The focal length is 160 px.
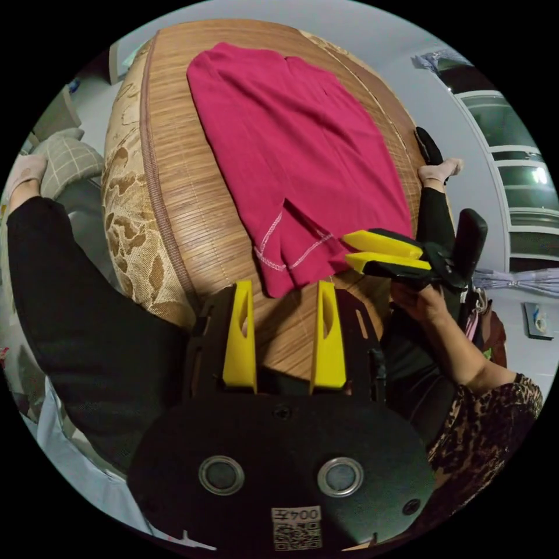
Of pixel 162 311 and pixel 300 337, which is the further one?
pixel 300 337

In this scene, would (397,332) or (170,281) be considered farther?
(397,332)

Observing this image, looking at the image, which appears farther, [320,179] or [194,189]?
[320,179]

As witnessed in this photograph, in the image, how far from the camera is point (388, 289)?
39.7 cm

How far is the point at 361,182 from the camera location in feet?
1.026

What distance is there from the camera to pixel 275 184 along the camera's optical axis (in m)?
0.229

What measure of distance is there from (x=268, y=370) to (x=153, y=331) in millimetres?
185

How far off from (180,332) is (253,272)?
129 millimetres

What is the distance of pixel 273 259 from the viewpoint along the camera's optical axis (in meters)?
0.230

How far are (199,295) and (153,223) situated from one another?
11.4 cm

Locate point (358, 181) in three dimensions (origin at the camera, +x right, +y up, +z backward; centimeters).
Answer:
(17.9, 23.3, -30.7)

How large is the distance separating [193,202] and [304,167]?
197mm

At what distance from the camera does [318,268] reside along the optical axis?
276 mm

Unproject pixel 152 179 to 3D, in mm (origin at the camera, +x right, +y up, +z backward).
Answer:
(-172, 141, -154)

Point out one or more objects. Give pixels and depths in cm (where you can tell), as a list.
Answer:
- bamboo mat (191, 191): 18.1 cm
- checked pillow (66, 163)
- pink skirt (303, 140): 23.9 cm

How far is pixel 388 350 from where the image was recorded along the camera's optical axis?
1.268 feet

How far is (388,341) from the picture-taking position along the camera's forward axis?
1.318 ft

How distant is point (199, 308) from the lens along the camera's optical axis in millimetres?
194
